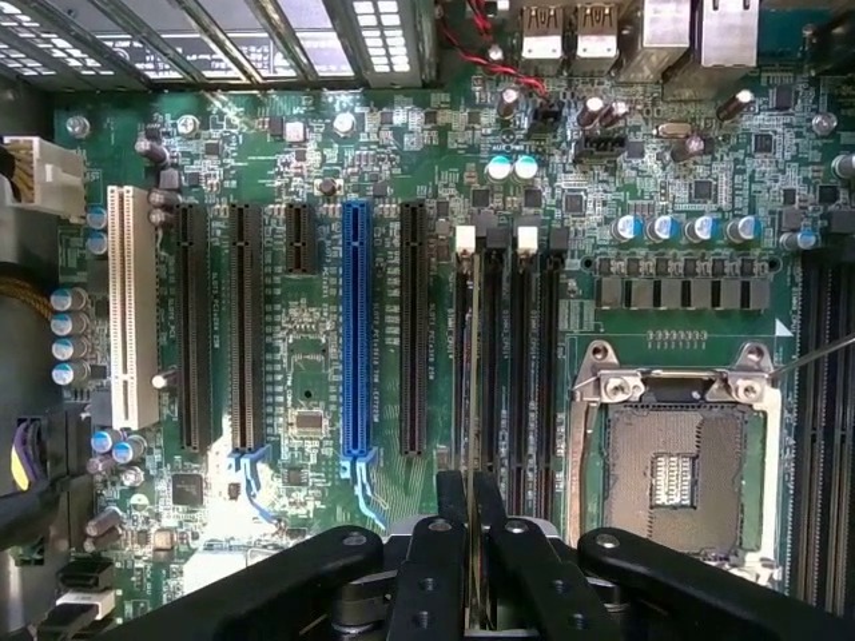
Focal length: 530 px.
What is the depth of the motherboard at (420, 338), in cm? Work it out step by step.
True size ≈ 26.5 cm
Endpoints: (83, 355), (797, 321)
Size in pixels = √((797 − 83)² + (355 − 321)²) = 715 px
Distance from the camera = focal length × true size / size in pixels = 530 × 26.5 / 715 = 19.6 cm
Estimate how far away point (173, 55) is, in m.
0.17
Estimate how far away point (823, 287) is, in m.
0.18
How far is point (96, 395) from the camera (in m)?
0.20
